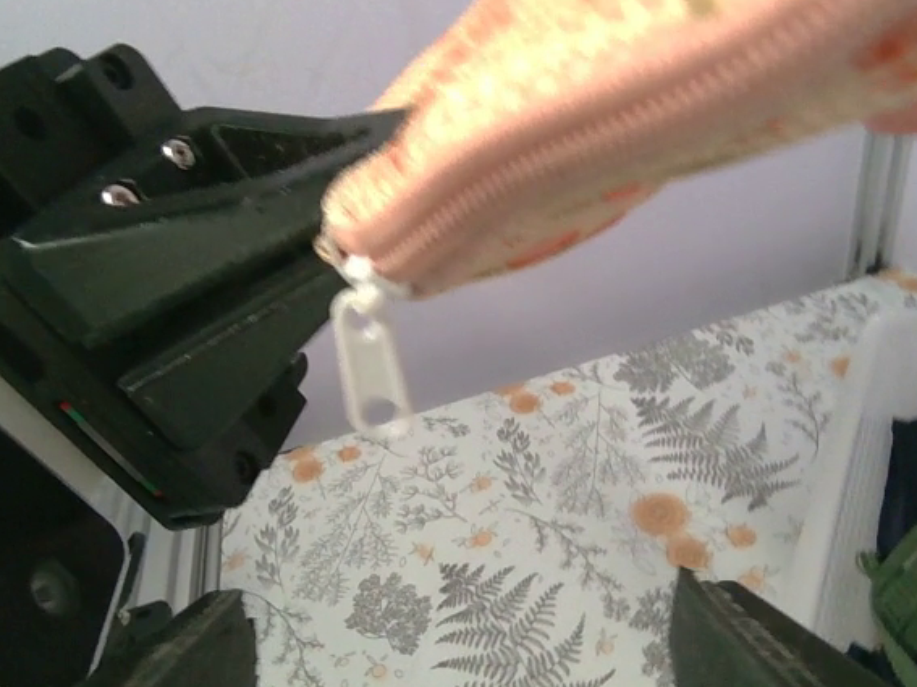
What lateral and vertical jog brings the TCP onto the line toward the bag at (589, 91)? Give it in centimetres. Round it. Leave out the unit. Use signs: + is left and up. [-1, 7]
